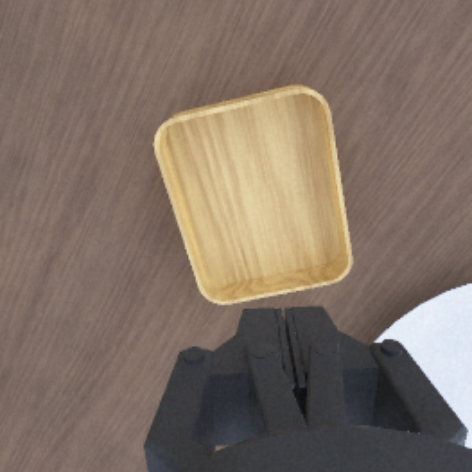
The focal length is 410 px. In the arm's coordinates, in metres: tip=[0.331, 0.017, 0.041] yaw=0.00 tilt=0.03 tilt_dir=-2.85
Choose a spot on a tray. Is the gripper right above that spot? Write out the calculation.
Tray: at (257, 194)
Where the gripper would land: (268, 214)
Error right in the image ≈ -0.005 m
Error up in the image ≈ 0.010 m
Image right, in the arm's axes = (cos(yaw), sin(yaw)) = (cos(0.00), sin(0.00)) = (1.000, 0.000)
Image up, in the arm's axes = (-sin(yaw), cos(yaw)) = (0.000, 1.000)
Move = error right × image right + error up × image up = -0.005 × (1.000, 0.000) + 0.010 × (0.000, 1.000) = (-0.005, 0.010) m
Goal = tip + move = (0.331, 0.017) + (-0.005, 0.010) = (0.326, 0.027) m
Length of the move = √((-0.005)² + 0.010²) = 0.011 m
Lined up (within 0.02 m)? 0.011 < 0.02, so yes
